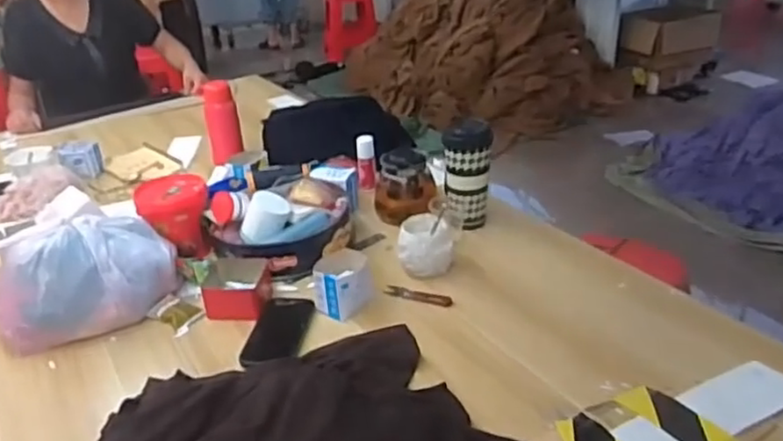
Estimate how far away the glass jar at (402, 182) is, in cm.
129.2
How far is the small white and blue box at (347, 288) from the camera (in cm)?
107.2
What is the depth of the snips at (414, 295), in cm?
110.1
